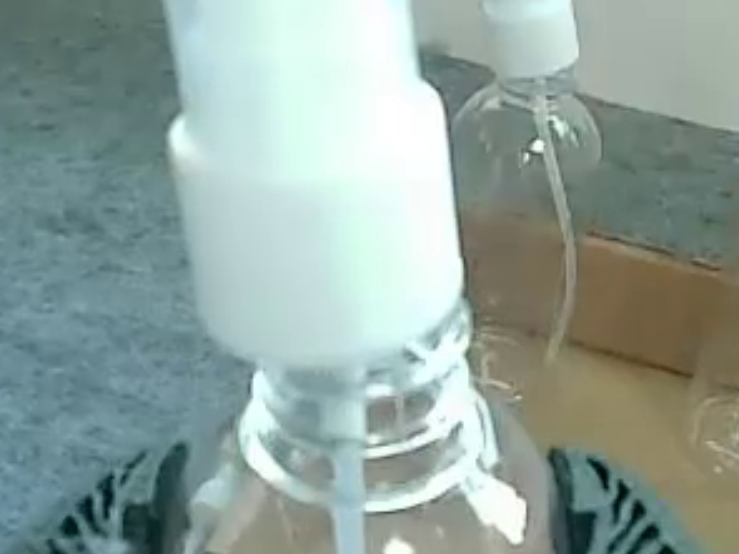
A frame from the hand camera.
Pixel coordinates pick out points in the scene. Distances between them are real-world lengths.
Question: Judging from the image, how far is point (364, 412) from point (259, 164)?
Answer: 2.4 cm

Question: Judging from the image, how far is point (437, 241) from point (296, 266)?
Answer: 1.2 cm

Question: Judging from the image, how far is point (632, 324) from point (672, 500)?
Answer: 6.1 cm

